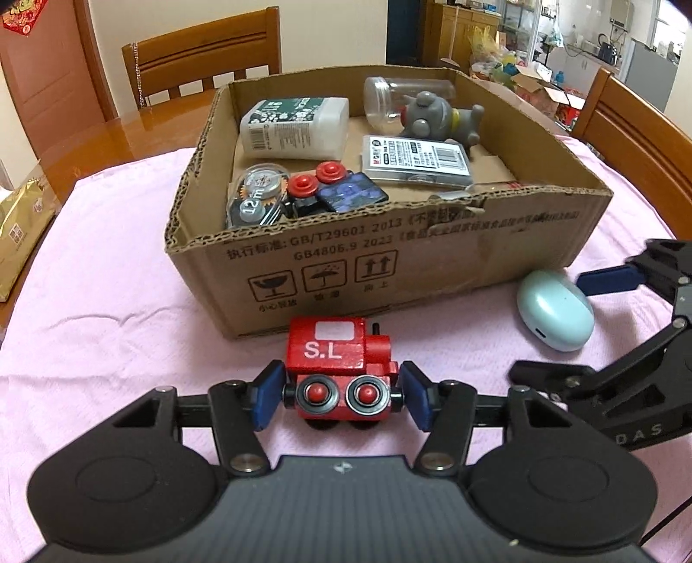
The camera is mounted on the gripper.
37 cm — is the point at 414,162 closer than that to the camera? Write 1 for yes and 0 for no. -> 1
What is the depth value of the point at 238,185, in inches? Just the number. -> 8.3
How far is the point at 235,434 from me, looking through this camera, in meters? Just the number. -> 0.071
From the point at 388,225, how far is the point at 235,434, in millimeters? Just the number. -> 95
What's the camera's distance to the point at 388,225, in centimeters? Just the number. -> 12.7
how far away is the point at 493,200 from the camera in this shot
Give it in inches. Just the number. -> 5.0
